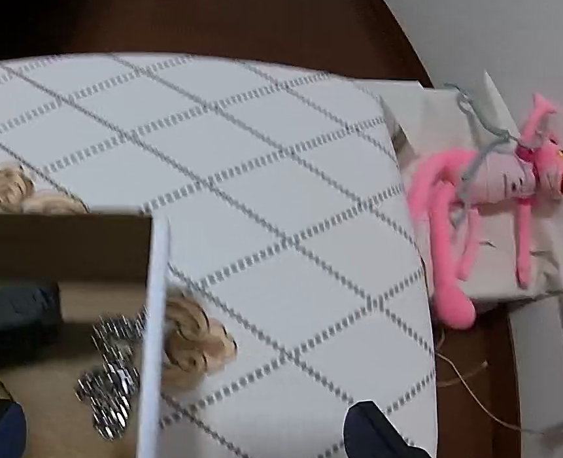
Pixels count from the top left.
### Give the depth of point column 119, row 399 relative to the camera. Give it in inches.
~6.8 inches

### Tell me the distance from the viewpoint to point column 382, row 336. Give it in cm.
~22.9 centimetres

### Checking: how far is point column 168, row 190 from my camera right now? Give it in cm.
~23.8 centimetres

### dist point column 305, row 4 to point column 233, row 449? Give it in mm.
~1348 millimetres

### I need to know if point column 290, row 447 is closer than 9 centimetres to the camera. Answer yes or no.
no

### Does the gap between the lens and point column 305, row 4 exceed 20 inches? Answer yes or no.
yes

